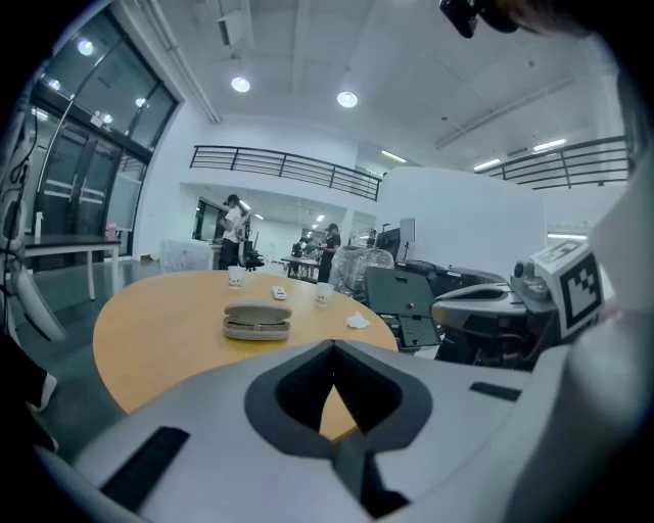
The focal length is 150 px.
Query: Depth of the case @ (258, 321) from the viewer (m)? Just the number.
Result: 0.34
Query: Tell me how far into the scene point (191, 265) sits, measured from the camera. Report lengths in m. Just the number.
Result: 1.82
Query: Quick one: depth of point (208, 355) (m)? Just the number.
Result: 0.22
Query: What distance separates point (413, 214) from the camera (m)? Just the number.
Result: 2.67
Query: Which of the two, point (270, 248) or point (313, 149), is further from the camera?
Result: point (270, 248)
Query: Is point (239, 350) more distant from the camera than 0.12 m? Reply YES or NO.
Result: YES
